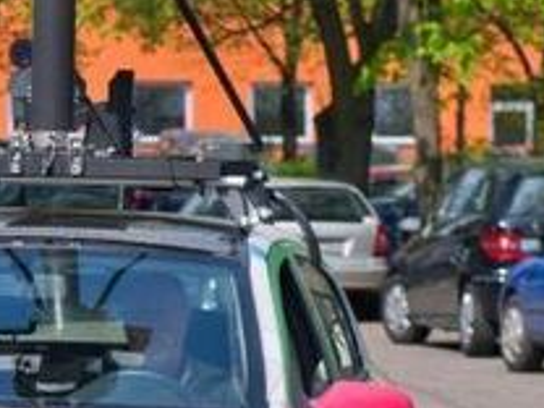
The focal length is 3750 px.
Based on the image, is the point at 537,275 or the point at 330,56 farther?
the point at 330,56

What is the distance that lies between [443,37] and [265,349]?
3359 centimetres

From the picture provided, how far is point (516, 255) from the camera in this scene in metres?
32.7

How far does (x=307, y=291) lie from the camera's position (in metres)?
10.3

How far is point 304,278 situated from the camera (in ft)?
34.3

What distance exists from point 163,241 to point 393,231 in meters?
40.8

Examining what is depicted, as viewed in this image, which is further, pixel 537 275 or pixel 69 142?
pixel 537 275

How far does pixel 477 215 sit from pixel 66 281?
2465 cm

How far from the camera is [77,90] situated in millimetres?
17523

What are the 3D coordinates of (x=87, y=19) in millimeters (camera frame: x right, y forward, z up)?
(-3343, 67838, 3344)

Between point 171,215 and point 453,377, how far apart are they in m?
20.0

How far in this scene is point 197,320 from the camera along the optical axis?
9502 millimetres

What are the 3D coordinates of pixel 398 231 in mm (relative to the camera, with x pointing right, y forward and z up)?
(1713, 50678, -371)

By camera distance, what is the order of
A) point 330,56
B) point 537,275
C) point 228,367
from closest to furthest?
1. point 228,367
2. point 537,275
3. point 330,56

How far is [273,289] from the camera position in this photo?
31.7ft

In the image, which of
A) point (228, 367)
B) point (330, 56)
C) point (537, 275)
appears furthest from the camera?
point (330, 56)

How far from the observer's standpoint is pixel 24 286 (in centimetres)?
960

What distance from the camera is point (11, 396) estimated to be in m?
9.18

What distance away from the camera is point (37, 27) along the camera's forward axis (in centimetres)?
1837

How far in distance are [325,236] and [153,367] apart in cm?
2962

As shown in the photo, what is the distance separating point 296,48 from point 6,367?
66794 millimetres

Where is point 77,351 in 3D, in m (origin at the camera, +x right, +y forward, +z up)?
(-0.49, 9.45, -0.37)
